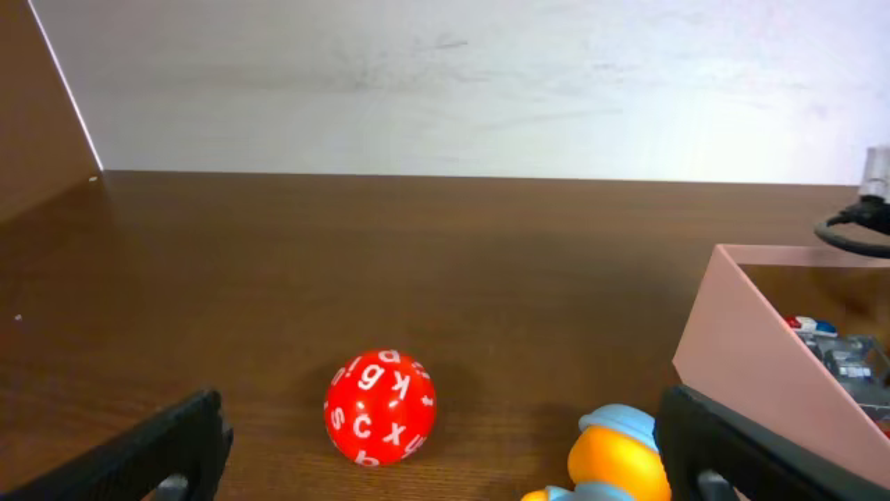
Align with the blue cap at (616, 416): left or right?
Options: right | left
right
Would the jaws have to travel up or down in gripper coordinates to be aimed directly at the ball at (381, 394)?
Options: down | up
down
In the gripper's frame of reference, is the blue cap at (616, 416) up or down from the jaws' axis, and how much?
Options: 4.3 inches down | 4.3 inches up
4.3 inches down
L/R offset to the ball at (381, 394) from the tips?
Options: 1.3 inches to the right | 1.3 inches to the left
1.3 inches to the left
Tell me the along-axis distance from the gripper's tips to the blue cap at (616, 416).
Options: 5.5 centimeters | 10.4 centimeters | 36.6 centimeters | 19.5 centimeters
10.4 centimeters
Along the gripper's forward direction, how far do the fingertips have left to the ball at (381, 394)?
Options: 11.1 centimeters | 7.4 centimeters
11.1 centimeters
